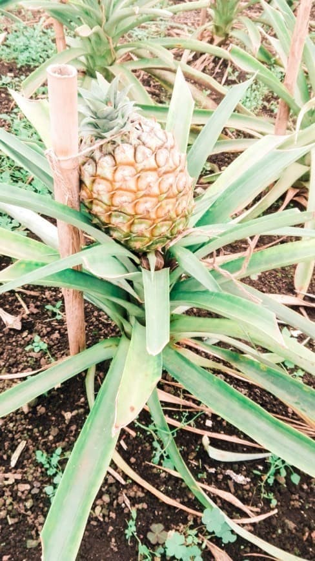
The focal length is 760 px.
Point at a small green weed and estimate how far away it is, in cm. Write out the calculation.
Pixel: (156, 442)
Edge pixels: (152, 461), (183, 413)
Apparent size = sqrt((183 - 152)**2 + (461 - 413)**2) = 57 px
Real size ~ 9.7 cm
Distance = focal length * real size / apparent size = 760 * 9.7 / 57 = 129.3 cm
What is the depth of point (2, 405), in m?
1.121
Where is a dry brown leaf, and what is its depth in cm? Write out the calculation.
Pixel: (213, 490)
Edge pixels: (146, 462), (254, 517)
Apparent size = sqrt((254 - 146)**2 + (517 - 462)**2) = 121 px
Real size ~ 19.9 cm
Distance = focal length * real size / apparent size = 760 * 19.9 / 121 = 125.0 cm
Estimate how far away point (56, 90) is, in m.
0.943
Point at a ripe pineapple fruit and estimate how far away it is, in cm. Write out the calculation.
Pixel: (132, 171)
Edge pixels: (98, 75), (162, 246)
Apparent size = sqrt((162 - 98)**2 + (246 - 75)**2) = 183 px
Real size ~ 25.2 cm
Distance = focal length * real size / apparent size = 760 * 25.2 / 183 = 104.7 cm
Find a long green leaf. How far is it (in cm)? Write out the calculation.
Pixel: (207, 114)
Edge pixels: (141, 109), (273, 127)
Apparent size = sqrt((273 - 141)**2 + (127 - 109)**2) = 133 px
Real size ~ 30.1 cm
Distance = focal length * real size / apparent size = 760 * 30.1 / 133 = 172.0 cm
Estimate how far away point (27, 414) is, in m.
1.305
